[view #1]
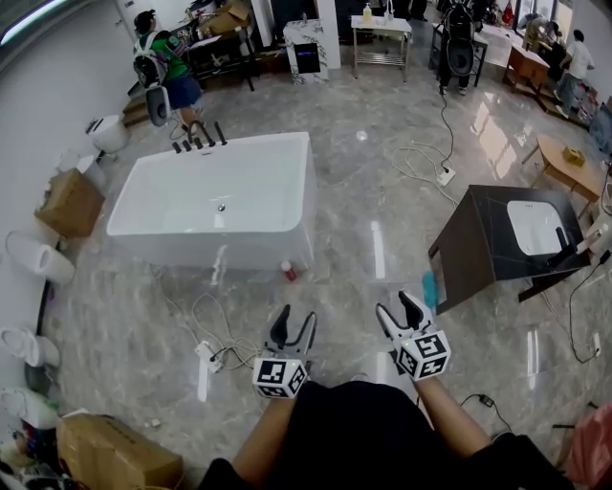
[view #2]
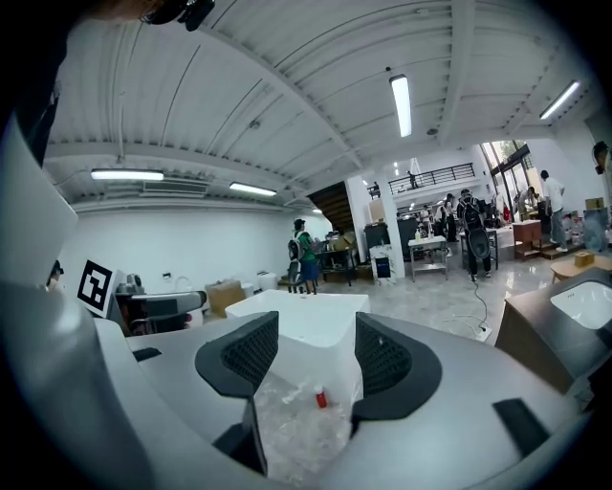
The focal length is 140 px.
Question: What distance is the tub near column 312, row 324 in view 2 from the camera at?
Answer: approximately 0.97 m

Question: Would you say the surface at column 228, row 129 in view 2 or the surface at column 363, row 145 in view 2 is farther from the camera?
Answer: the surface at column 363, row 145 in view 2

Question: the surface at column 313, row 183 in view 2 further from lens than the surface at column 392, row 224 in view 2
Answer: yes

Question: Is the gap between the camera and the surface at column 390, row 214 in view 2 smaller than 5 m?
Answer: yes

